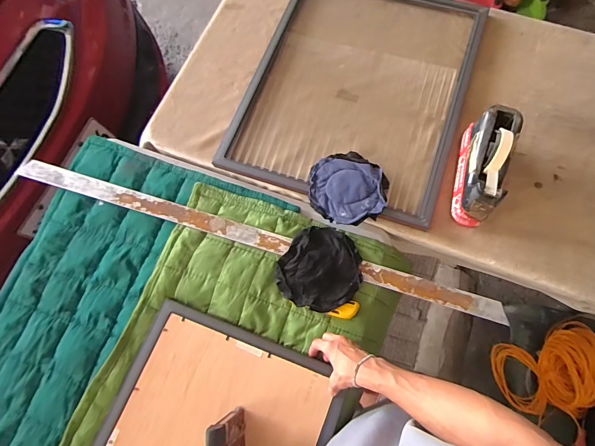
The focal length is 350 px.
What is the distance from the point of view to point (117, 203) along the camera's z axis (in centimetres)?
75.5

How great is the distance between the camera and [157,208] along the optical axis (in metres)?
0.739

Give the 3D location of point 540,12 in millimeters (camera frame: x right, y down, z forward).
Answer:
(1194, -1033, 1579)

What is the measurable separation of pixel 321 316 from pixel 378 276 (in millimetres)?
133

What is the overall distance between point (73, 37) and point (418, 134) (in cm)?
105.5

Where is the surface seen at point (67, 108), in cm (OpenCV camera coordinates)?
(-65.5, -33.1, 108.8)

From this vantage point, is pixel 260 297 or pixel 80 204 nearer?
pixel 260 297

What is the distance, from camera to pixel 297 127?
80.3 centimetres

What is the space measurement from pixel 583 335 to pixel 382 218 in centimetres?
65.6

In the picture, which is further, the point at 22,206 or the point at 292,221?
the point at 22,206

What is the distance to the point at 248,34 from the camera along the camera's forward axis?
872 millimetres

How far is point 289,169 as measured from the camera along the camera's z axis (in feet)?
2.582

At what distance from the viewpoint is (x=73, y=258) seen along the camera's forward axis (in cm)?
74.7

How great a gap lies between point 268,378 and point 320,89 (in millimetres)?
626

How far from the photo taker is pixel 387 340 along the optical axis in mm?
1328

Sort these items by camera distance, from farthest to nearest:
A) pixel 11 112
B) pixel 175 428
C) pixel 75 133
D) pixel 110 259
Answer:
pixel 75 133
pixel 11 112
pixel 110 259
pixel 175 428

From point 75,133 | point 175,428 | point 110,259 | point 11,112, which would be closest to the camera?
point 175,428

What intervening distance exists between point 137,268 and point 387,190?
0.520 m

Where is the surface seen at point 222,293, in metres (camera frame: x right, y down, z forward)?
(-0.138, 0.135, 0.683)

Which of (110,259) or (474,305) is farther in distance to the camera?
(110,259)

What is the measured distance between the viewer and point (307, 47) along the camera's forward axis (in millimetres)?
824

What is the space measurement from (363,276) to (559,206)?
16.21 inches

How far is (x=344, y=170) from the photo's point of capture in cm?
69.2
